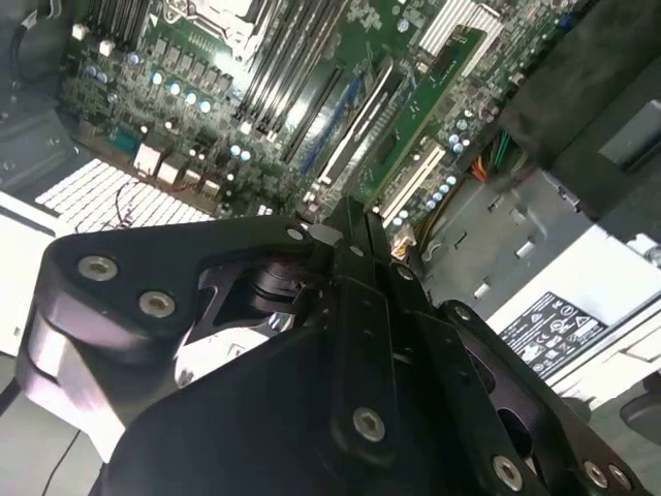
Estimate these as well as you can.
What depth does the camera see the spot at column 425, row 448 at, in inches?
Depth: 2.9 inches.
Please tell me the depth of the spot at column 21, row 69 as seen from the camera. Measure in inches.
The camera is 10.8 inches from the spot at column 21, row 69.
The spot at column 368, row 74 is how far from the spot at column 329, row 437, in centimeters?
Best guess: 26.5 centimeters.
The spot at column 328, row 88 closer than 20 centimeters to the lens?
No
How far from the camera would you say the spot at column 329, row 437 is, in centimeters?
6.1 centimeters, roughly.
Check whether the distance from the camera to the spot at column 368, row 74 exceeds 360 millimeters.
No
